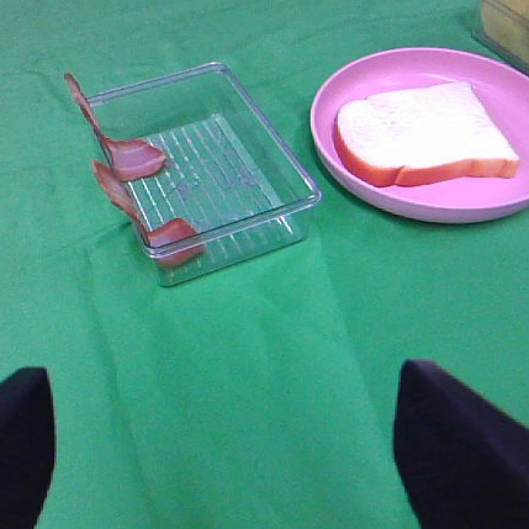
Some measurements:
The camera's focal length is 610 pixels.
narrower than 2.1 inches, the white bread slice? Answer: No
